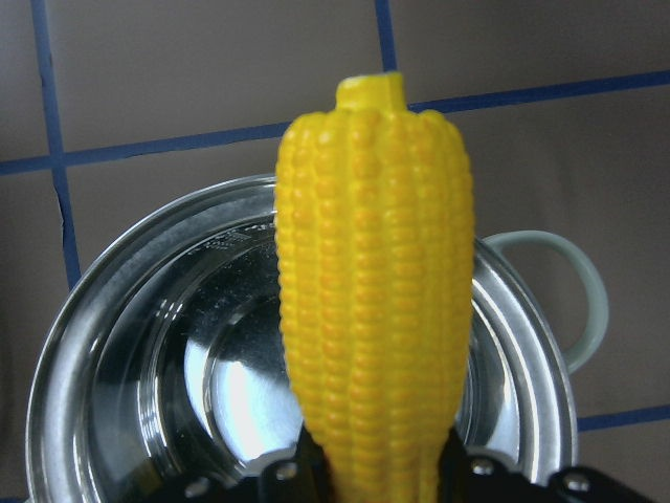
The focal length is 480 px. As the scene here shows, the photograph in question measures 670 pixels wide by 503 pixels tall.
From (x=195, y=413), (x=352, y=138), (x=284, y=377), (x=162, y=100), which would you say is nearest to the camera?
(x=352, y=138)

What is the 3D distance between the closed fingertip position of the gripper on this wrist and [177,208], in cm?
12.2

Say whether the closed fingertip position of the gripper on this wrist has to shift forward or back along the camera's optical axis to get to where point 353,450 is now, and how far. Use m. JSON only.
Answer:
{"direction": "back", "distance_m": 0.048}

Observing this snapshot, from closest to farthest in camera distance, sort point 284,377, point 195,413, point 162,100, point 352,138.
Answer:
point 352,138
point 195,413
point 284,377
point 162,100

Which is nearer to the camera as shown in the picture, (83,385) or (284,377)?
(83,385)

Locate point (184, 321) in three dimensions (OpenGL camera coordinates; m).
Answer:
(-0.088, -0.041, -0.272)

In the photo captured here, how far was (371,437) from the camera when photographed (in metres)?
0.11

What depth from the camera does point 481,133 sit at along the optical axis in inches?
13.51

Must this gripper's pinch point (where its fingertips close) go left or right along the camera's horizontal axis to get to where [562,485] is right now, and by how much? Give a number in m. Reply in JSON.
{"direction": "right", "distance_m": 0.036}

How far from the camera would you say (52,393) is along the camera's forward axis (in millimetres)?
214

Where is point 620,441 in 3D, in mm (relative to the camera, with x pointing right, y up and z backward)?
(199, -138, -343)

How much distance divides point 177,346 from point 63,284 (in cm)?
12.0

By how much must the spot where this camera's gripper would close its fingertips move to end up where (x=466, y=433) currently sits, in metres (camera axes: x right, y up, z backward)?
(0.053, -0.035, -0.088)

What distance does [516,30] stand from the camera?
0.34 metres

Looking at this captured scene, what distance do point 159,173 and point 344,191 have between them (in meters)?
0.27

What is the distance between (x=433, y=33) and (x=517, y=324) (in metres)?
0.23

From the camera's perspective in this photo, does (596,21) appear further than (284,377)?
Yes

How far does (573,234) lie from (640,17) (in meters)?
0.16

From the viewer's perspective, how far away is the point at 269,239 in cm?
26.3

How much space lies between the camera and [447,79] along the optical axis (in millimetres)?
343

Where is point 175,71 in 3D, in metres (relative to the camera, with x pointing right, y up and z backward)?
(-0.117, 0.124, -0.341)

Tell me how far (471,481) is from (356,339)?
0.134ft

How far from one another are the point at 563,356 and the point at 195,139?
26.8 cm

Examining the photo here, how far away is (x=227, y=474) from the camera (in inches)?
11.75

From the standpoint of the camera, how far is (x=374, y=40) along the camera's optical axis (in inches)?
13.48

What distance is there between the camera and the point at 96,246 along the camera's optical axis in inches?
13.22

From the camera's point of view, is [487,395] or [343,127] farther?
[487,395]
